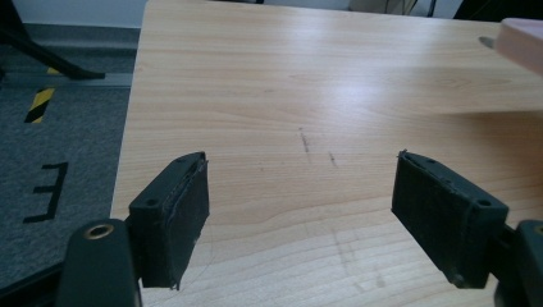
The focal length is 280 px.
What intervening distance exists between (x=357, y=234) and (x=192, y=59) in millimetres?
232

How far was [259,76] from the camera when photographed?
0.290 metres

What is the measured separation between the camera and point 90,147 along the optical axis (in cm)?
97.1

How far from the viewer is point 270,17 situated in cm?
38.5

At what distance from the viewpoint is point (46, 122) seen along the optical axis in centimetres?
101.1

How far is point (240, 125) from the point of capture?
0.238 meters

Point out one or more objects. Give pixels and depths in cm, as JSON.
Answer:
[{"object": "pink lid", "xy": [521, 41], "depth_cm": 25.0}]

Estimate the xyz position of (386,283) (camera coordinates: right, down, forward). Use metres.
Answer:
(0.072, 0.081, 0.171)

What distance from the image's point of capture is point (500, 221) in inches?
2.64

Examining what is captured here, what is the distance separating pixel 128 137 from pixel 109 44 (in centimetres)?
147.1

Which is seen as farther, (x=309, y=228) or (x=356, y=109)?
(x=356, y=109)

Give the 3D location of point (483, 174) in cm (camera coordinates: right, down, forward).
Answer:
(19.4, 2.0, 25.0)

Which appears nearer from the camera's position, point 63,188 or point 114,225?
point 114,225

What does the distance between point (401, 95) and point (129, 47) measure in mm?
1455

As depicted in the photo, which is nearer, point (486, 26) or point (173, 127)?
point (173, 127)

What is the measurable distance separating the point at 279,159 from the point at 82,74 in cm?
130.2

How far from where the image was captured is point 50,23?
1.249 m

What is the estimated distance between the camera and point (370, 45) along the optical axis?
14.95 inches
